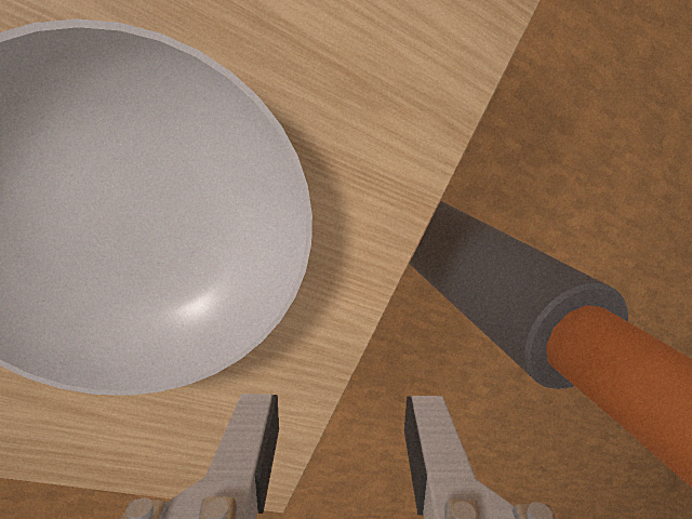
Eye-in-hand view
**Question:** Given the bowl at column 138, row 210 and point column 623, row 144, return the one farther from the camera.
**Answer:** Point column 623, row 144.

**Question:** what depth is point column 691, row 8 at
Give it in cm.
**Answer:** Approximately 106.4 cm.

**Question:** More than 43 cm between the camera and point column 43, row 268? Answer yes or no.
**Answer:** No.

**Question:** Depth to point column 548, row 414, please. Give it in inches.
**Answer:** Approximately 56.0 in.

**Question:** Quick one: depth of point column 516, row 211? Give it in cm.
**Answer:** Approximately 113.5 cm.

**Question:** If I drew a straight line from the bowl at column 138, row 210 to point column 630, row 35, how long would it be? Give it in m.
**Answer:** Approximately 1.222 m.

